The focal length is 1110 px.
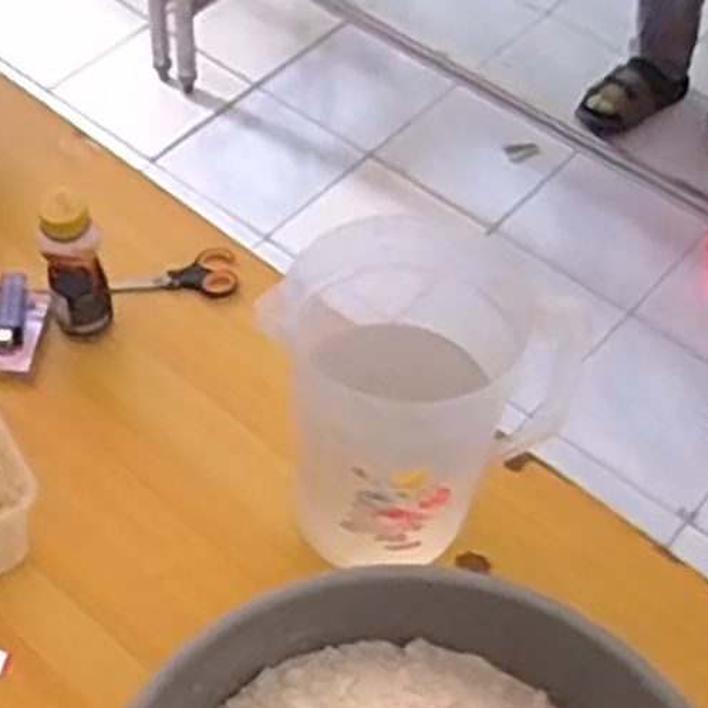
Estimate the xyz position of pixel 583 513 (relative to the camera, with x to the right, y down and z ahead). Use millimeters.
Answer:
(186, 132, 906)

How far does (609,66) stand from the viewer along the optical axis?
2269 mm

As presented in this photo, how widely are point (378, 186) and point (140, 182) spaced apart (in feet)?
3.840

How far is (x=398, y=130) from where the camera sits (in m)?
2.355

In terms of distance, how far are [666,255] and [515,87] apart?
49.8cm

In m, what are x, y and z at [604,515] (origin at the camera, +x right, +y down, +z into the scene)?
(0.202, 0.132, 0.903)

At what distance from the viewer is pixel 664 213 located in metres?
2.208

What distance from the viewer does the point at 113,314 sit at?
999 millimetres

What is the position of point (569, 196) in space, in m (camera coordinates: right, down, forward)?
(0.420, -0.302, 2.258)

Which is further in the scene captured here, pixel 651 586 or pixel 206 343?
pixel 206 343

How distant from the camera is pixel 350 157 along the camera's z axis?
2.261 metres

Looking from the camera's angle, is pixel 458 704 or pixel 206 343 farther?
pixel 206 343

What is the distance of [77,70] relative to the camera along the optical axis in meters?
2.274

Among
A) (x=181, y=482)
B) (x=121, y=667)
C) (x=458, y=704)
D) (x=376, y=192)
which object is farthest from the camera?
(x=376, y=192)

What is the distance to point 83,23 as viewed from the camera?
2.395 metres

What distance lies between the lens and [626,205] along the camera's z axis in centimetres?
224.3

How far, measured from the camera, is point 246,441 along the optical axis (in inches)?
36.33

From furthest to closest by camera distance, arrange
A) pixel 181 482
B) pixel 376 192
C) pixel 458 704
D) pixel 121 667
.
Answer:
pixel 376 192, pixel 181 482, pixel 121 667, pixel 458 704

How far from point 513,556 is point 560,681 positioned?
182mm

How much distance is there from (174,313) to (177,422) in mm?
122

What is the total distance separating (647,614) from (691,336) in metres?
1.188

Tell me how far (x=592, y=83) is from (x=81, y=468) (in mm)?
1680

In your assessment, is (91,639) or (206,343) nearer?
(91,639)
